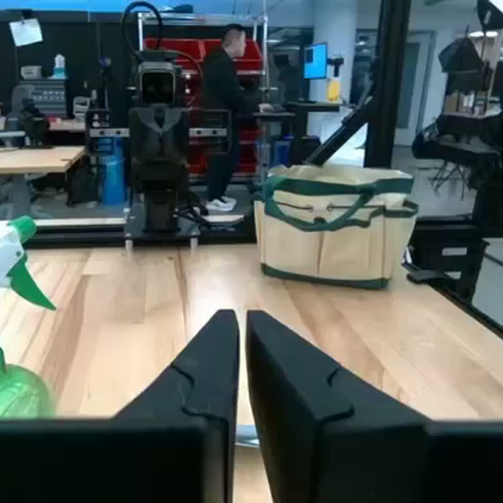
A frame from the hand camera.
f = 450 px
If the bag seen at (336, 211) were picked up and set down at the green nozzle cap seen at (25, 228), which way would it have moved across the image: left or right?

left

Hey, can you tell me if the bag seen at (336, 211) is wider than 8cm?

yes

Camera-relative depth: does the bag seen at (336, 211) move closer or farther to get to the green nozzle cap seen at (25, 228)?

closer

